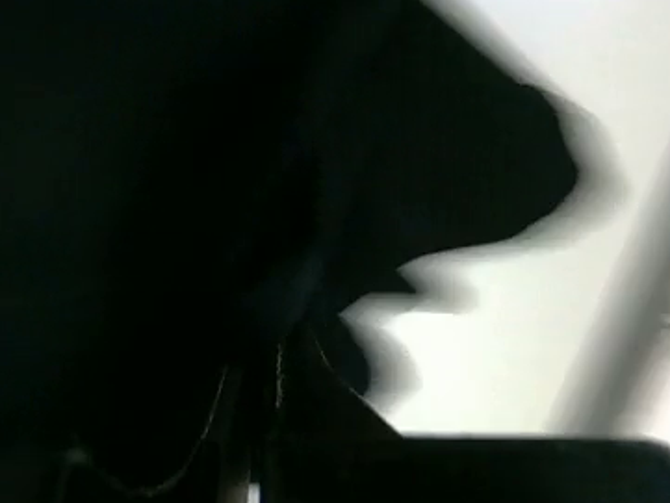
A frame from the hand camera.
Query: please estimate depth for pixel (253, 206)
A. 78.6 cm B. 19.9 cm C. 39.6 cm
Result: B
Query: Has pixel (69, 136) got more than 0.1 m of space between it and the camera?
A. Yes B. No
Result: A
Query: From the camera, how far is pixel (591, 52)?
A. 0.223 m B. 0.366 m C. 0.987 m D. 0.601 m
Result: A
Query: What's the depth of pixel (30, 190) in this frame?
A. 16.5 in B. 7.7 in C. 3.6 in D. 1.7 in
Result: B
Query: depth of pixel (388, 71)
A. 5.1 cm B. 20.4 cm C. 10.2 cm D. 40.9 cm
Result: B
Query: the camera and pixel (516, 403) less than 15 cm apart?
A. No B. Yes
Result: A
